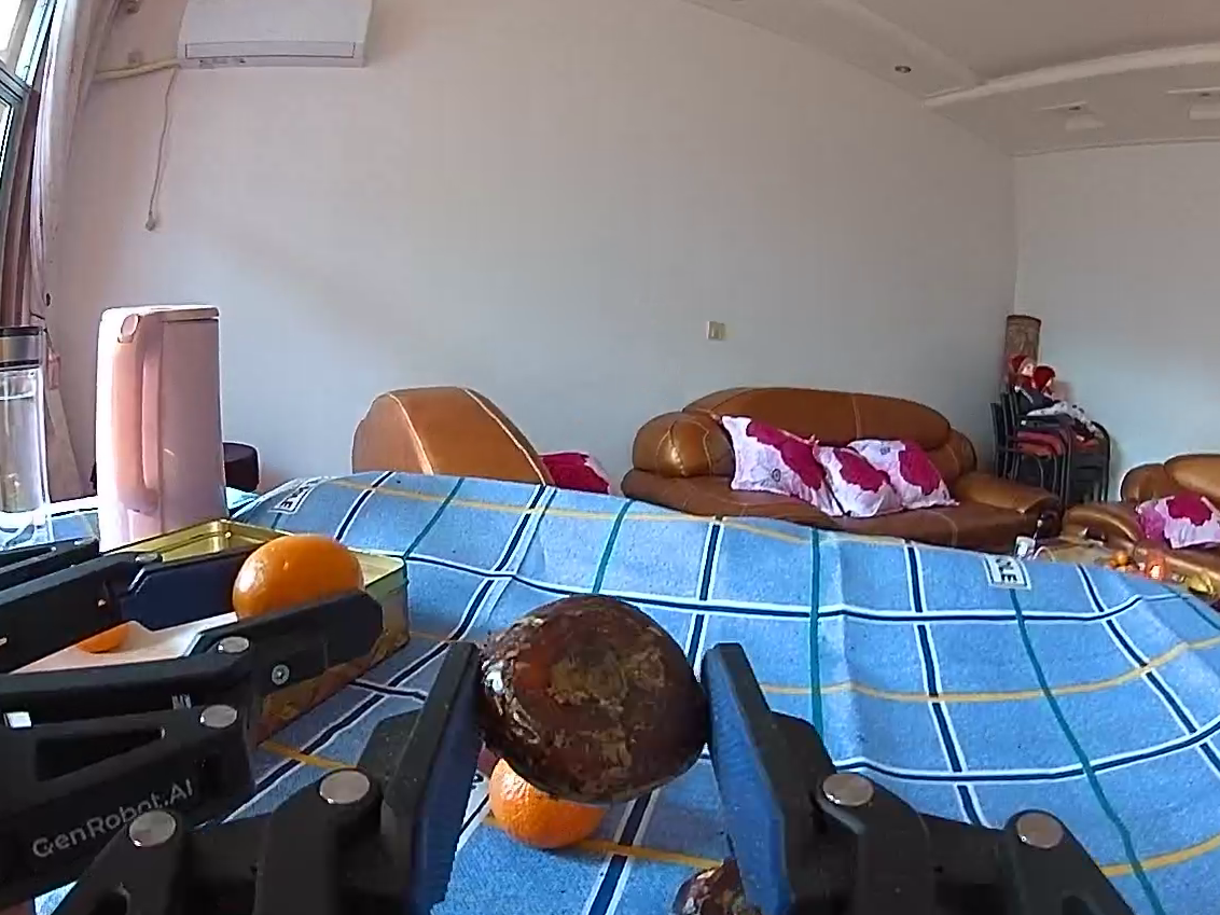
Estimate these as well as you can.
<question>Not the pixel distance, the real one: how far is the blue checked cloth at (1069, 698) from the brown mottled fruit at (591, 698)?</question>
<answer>36.4 centimetres</answer>
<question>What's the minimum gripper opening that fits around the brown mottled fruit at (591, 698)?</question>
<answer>3.7 centimetres</answer>
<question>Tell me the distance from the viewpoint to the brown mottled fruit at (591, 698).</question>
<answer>10.5 centimetres</answer>
